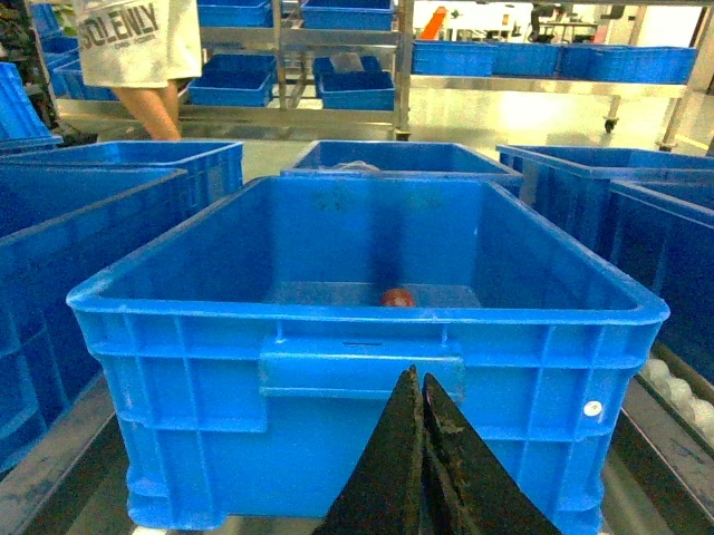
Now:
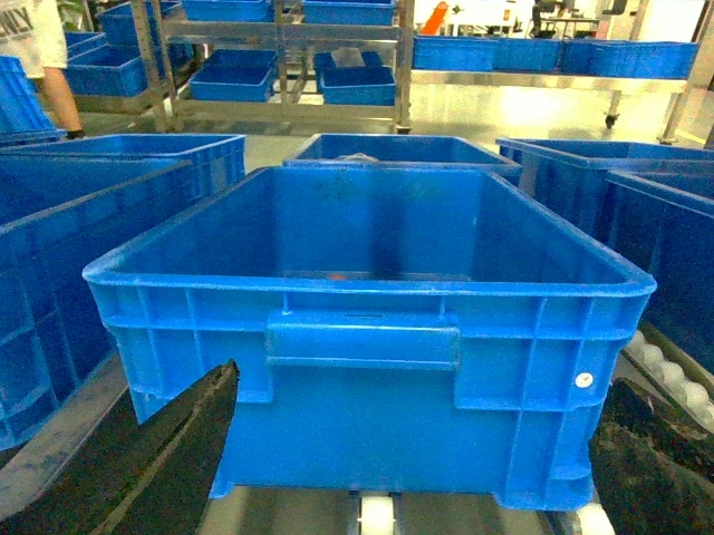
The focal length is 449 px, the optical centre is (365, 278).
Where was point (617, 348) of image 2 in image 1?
[628, 376]
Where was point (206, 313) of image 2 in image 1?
[197, 341]
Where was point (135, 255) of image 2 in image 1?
[123, 277]
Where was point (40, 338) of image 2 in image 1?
[27, 359]
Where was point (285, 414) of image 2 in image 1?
[280, 443]
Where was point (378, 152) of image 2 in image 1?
[378, 159]
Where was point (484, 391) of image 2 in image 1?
[488, 421]
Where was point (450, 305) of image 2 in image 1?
[452, 333]
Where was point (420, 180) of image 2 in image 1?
[419, 190]
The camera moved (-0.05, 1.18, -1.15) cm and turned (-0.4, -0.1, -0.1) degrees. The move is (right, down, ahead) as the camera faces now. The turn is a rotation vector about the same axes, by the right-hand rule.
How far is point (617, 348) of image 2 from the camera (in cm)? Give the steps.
Match in image 1: (628, 376)
Lens distortion: small
Corrected for the turn = (628, 376) rotated by (0.4, 0.1, 0.1) degrees = (628, 373)
Disparity in y = 373 - 348 = 25 px
Pixels from centre = 373 - 278 = 95 px
Depth = (focal length × move down - pixels from centre × move ahead) / disparity = (449 × 1.18 - 95 × (-1.15)) / 25 = (529.82 - (-109.25)) / 25 = 639.07 / 25 = 25.6 cm
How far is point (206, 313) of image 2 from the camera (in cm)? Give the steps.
Match in image 1: (197, 341)
Lens distortion: small
Corrected for the turn = (197, 341) rotated by (0.4, 0.1, 0.1) degrees = (198, 337)
Disparity in y = 337 - 313 = 24 px
Pixels from centre = 337 - 278 = 59 px
Depth = (focal length × move down - pixels from centre × move ahead) / disparity = (449 × 1.18 - 59 × (-1.15)) / 24 = (529.82 - (-67.85)) / 24 = 597.67 / 24 = 24.9 cm
